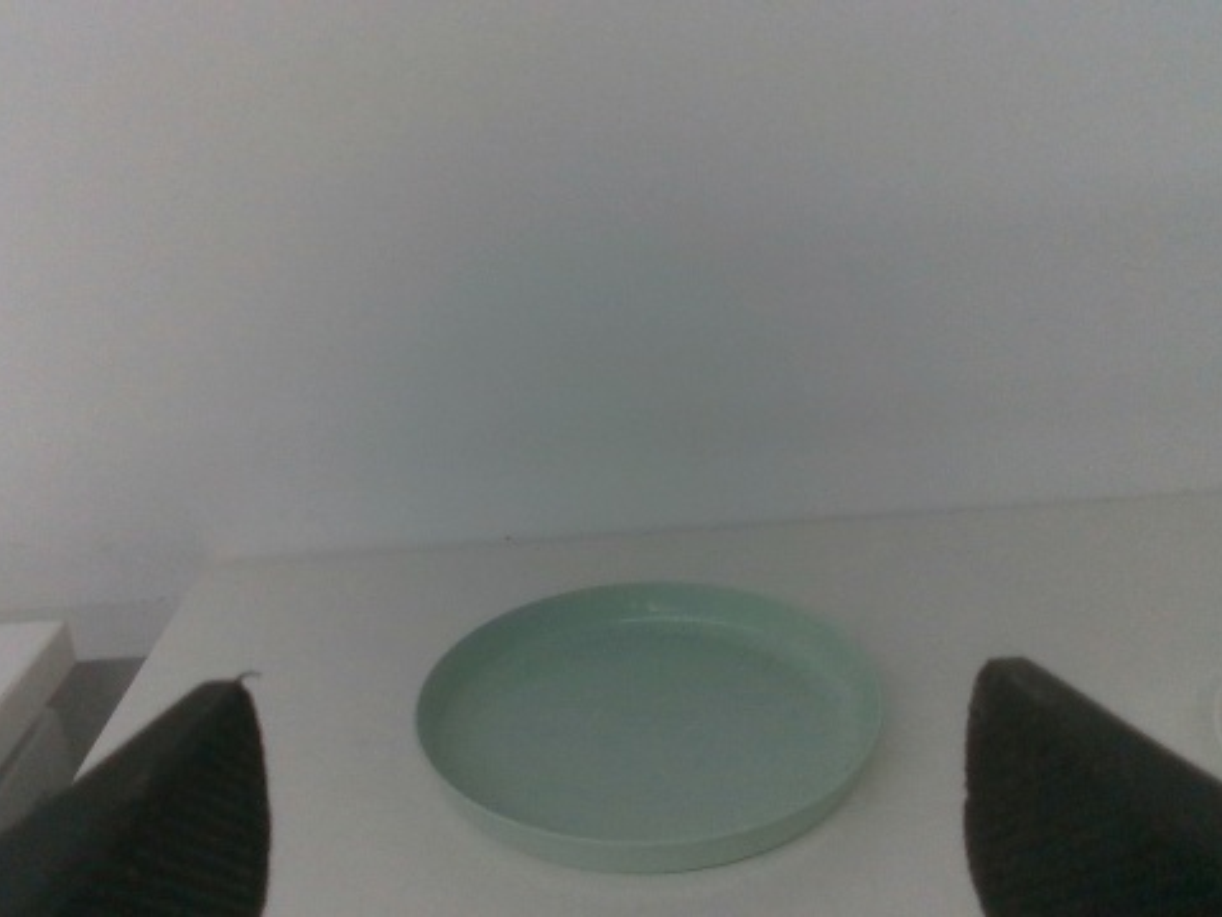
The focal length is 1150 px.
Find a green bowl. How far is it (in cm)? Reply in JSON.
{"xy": [650, 722], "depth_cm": 47.1}
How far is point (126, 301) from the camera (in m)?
0.594
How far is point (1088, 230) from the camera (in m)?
0.598
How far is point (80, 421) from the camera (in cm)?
61.8
